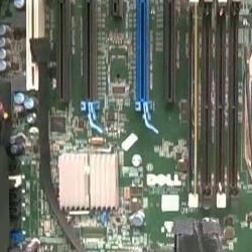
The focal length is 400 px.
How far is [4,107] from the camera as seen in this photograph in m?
0.305

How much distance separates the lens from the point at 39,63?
0.294 m

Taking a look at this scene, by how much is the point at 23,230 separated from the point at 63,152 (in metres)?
0.071

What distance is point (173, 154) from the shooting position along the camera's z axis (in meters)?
0.307

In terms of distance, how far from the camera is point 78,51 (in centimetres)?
30.9

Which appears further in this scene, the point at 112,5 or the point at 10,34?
the point at 10,34

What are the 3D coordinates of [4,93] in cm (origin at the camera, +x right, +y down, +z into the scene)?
(-9.0, -2.5, 30.7)

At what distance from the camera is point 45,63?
29.8cm

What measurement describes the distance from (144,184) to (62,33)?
131mm

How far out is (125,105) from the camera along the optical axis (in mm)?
309

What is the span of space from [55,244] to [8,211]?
50mm

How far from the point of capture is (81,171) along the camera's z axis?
307 mm

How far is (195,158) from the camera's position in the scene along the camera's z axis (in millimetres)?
287

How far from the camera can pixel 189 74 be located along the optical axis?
11.67 inches

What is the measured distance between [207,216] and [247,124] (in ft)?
0.253

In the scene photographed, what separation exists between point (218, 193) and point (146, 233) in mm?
66

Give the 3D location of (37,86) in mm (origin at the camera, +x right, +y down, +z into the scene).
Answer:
(-65, -30, 301)

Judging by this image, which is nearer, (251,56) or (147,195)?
(251,56)

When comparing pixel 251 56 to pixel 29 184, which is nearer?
pixel 251 56

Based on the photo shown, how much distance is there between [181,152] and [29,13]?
0.154 meters

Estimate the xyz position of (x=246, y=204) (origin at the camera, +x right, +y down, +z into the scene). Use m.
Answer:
(0.093, 0.060, 0.303)
